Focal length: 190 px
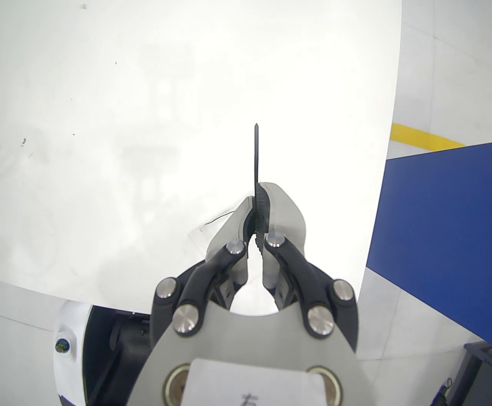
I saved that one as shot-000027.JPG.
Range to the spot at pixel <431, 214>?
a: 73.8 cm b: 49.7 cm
b: 49.7 cm
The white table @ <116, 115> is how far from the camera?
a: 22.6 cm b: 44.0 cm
a: 22.6 cm
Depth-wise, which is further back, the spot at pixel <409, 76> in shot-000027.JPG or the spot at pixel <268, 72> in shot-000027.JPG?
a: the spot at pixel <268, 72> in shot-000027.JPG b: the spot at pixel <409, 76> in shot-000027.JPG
b: the spot at pixel <409, 76> in shot-000027.JPG
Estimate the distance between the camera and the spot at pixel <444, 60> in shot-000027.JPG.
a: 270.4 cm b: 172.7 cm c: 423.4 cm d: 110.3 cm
d: 110.3 cm
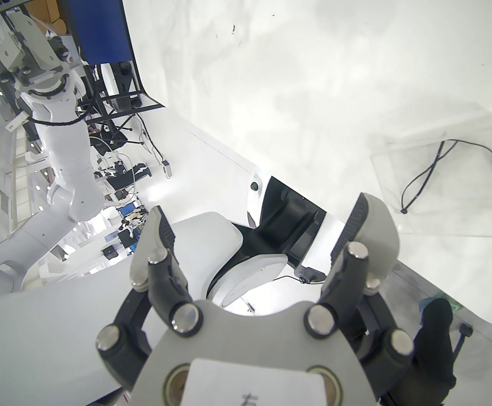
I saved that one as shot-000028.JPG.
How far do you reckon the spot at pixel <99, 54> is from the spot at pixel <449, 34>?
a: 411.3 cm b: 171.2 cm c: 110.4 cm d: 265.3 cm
b: 171.2 cm
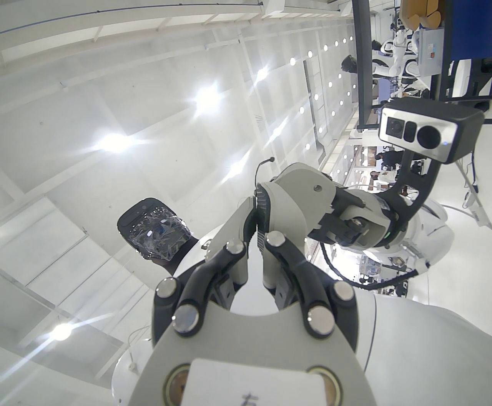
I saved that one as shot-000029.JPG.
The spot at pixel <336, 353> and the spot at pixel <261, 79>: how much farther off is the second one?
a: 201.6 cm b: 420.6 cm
b: 420.6 cm
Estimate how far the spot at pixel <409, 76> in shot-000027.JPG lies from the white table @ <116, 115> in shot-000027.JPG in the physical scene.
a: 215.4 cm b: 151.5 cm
b: 151.5 cm
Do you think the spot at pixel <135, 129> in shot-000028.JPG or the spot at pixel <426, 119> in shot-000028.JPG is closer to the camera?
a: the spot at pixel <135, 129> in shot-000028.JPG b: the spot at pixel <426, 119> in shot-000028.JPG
b: the spot at pixel <426, 119> in shot-000028.JPG
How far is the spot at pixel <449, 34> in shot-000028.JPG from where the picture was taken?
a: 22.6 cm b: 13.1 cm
b: 13.1 cm
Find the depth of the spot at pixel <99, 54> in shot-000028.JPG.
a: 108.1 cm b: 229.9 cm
a: 108.1 cm
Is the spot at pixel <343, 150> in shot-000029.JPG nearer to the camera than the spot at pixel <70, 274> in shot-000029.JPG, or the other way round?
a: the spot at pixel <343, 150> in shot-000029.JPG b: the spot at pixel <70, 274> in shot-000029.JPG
b: the spot at pixel <70, 274> in shot-000029.JPG
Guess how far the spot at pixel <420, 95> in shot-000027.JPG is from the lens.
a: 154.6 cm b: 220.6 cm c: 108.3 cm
c: 108.3 cm
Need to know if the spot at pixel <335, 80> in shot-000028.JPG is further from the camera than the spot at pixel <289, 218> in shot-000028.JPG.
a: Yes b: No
b: No
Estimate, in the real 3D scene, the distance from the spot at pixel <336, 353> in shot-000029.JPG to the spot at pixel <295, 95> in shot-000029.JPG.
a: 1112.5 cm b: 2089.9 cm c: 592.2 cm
c: 592.2 cm
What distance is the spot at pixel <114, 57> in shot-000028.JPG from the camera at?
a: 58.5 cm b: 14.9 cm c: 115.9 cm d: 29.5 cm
c: 115.9 cm
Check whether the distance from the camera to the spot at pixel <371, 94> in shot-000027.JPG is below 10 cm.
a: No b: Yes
a: No
